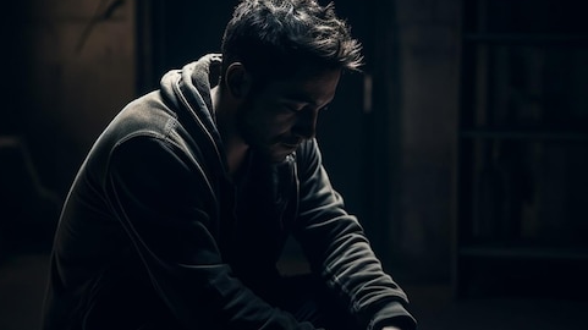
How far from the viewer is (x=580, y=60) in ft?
17.3

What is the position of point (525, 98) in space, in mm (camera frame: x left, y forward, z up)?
(-1185, 5346, 342)

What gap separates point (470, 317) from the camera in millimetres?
4760

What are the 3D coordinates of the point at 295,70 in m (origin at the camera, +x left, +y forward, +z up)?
(0.00, 2.33, 0.21)

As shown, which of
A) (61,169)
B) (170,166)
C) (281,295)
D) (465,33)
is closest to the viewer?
(170,166)

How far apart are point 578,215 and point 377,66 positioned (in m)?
1.34

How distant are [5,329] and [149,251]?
2487 mm

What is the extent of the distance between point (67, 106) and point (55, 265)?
3903mm

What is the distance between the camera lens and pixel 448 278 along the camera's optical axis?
553 cm

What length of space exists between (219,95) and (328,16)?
1.06 ft

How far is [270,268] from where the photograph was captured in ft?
8.77

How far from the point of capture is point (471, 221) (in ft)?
17.0

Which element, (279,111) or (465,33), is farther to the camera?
(465,33)

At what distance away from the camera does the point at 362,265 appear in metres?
2.70

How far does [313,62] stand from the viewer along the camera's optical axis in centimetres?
233

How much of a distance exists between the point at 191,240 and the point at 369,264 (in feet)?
2.07

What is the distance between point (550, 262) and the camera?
5376 mm

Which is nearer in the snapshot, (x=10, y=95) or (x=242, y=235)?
(x=242, y=235)

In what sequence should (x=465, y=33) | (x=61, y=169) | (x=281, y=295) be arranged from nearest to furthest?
(x=281, y=295) → (x=465, y=33) → (x=61, y=169)

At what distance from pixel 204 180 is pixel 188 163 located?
0.18 feet

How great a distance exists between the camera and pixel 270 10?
2.35m

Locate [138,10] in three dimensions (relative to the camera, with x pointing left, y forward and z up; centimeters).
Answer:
(90, 601, 89)
